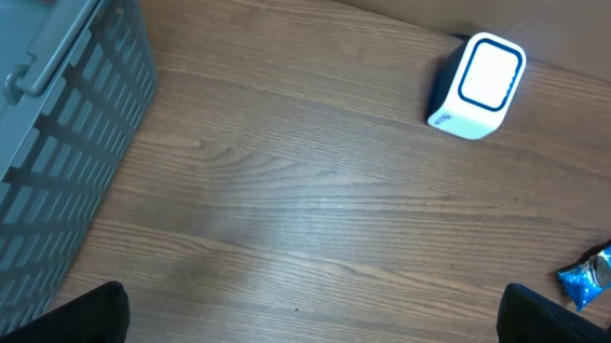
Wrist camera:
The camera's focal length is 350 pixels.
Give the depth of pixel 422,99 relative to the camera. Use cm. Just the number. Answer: 53.3
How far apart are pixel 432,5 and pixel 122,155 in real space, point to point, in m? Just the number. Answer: 0.467
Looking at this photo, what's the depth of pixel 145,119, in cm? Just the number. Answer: 45.8
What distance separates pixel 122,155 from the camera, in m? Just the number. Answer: 0.409
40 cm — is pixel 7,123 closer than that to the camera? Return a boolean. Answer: true
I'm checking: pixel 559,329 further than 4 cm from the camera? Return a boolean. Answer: true
